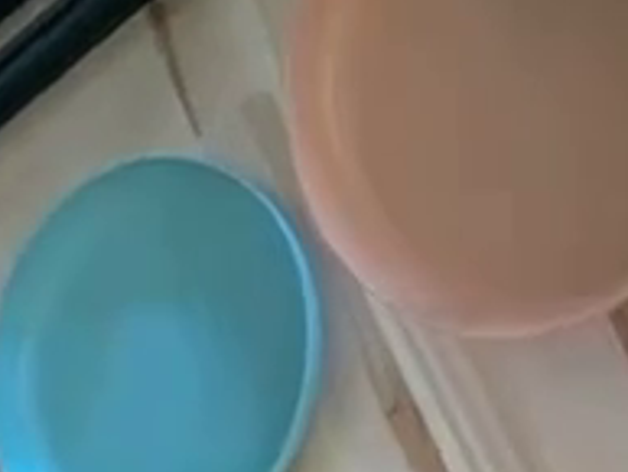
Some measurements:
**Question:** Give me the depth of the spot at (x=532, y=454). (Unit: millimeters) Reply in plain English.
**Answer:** The spot at (x=532, y=454) sits 401 millimetres from the camera.

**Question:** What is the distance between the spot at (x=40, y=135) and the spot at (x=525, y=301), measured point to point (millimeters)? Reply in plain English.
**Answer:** The distance from the spot at (x=40, y=135) to the spot at (x=525, y=301) is 319 millimetres.

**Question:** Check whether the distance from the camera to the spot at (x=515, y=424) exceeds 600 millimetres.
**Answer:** No.

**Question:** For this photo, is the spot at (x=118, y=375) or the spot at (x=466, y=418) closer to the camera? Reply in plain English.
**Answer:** Looking at the spot at (x=118, y=375) and the spot at (x=466, y=418), the camera sits closer to the spot at (x=466, y=418).

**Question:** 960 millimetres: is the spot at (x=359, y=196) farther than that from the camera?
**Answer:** No.

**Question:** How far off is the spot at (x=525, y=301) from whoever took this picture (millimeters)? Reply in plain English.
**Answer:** The depth of the spot at (x=525, y=301) is 363 millimetres.

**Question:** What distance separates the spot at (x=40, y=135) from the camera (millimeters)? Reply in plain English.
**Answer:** From where the picture was taken, the spot at (x=40, y=135) is about 592 millimetres away.

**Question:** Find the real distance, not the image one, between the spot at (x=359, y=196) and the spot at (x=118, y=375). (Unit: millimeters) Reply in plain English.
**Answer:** Measured in 3D, the distance from the spot at (x=359, y=196) to the spot at (x=118, y=375) is 181 millimetres.

